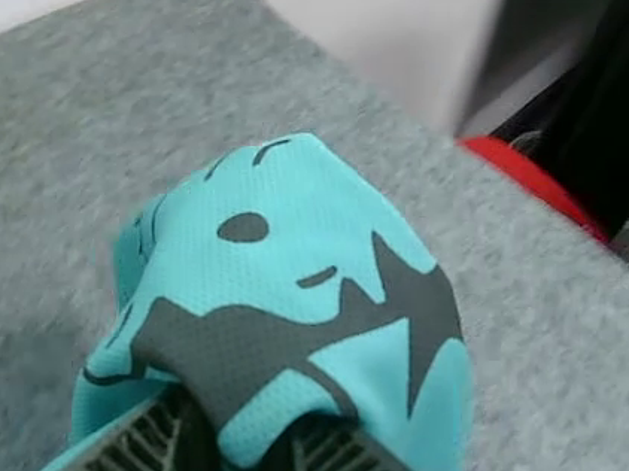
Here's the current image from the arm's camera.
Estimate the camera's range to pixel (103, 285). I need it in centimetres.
About 34.1 cm
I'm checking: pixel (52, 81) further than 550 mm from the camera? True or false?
False
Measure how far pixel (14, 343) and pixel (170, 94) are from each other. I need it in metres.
About 0.184 m
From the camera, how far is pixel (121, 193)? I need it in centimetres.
About 37.7 cm
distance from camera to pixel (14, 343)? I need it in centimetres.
About 31.7 cm
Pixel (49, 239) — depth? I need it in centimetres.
About 35.4 cm
